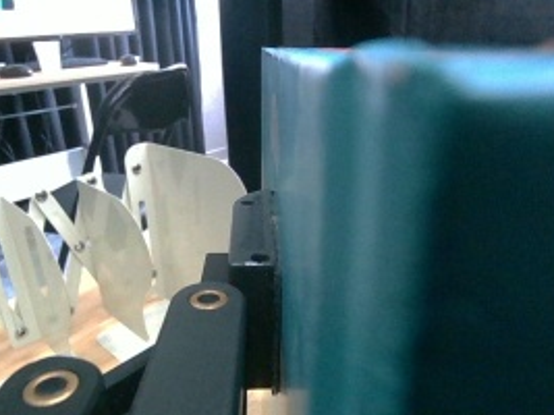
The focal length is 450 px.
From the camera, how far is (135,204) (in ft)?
1.377

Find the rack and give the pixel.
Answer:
[42, 256]

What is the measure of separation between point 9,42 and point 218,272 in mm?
1920

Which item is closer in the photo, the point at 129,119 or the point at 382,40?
the point at 129,119

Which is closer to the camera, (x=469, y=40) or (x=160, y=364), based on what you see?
(x=160, y=364)

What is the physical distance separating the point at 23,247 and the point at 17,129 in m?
1.857

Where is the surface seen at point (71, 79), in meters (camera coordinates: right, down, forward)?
(-0.648, -0.402, 1.390)

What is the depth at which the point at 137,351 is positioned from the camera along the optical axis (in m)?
0.401

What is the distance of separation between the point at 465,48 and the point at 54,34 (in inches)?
57.65

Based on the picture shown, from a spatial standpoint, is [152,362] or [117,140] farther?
[117,140]

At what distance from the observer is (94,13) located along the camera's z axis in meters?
1.775

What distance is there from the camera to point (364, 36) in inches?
56.99

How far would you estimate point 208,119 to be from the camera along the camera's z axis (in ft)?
8.954

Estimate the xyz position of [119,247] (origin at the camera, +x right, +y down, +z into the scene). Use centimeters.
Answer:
(-12.8, 3.3, 35.8)

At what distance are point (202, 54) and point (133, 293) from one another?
235.5cm

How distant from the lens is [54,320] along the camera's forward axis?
13.87 inches

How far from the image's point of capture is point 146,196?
427 mm

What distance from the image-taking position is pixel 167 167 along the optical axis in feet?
1.326
